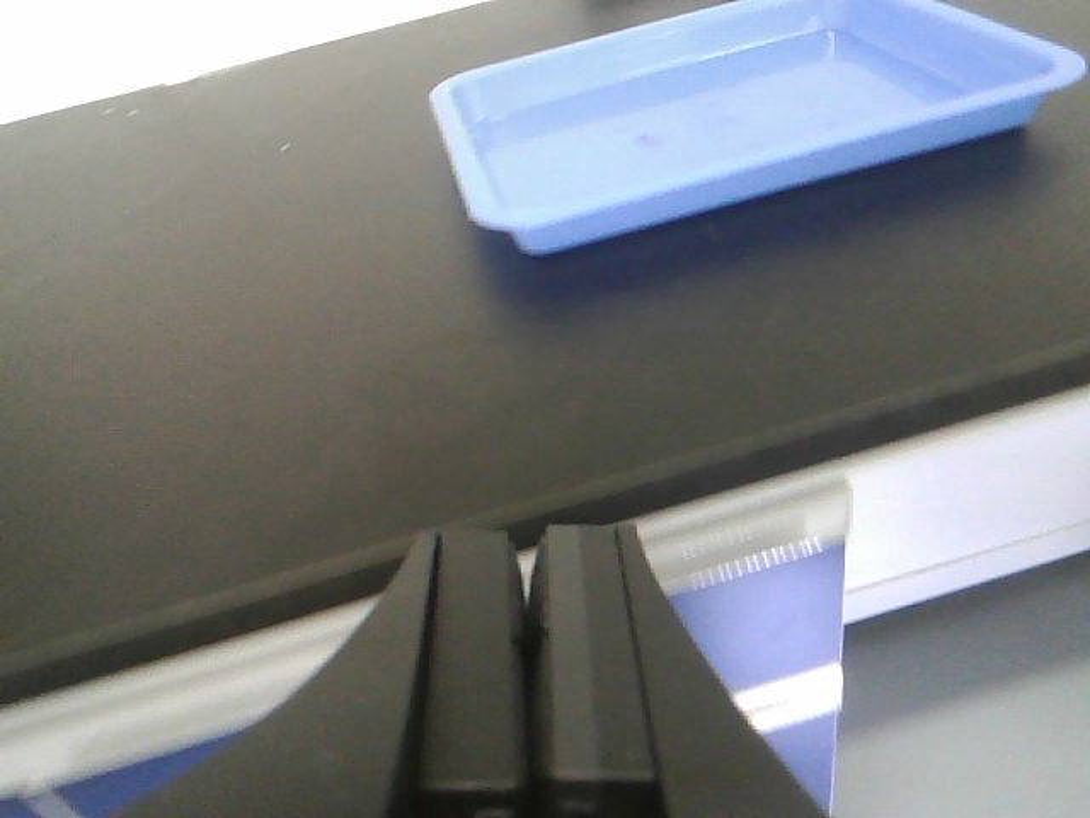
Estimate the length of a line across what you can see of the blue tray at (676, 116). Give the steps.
Actual size ≈ 31.9 cm
Edge pixels: (457, 175), (1007, 28)
Size in pixels = √((1007 - 457)² + (175 - 28)²) = 569 px
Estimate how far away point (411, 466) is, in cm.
33.3
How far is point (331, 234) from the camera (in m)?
0.507
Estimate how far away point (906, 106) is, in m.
0.492
